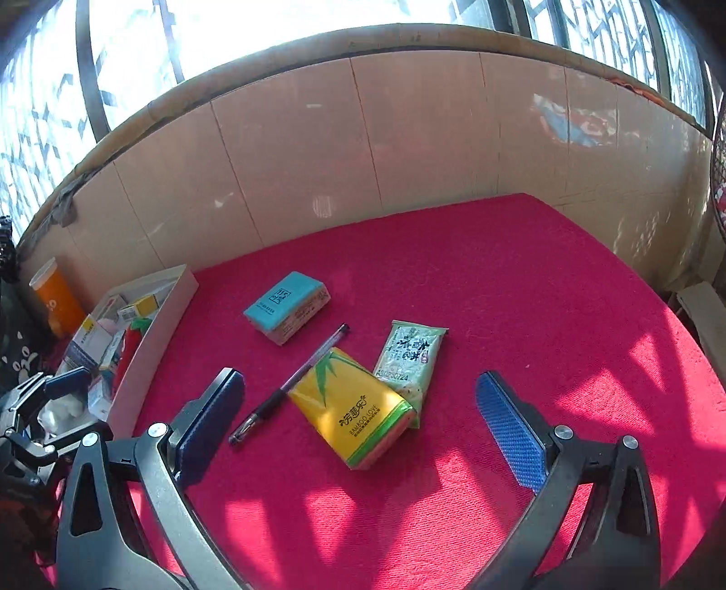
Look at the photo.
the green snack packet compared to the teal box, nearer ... The green snack packet.
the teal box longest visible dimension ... 7 cm.
